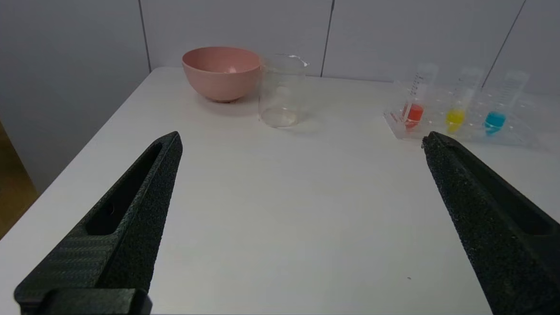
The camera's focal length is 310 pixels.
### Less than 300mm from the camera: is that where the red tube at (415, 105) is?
nope

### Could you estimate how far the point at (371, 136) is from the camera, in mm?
522mm

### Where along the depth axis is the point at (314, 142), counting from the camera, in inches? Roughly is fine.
20in

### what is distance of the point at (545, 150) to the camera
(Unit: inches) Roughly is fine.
21in

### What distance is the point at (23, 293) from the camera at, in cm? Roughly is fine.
6cm

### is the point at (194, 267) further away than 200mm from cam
yep

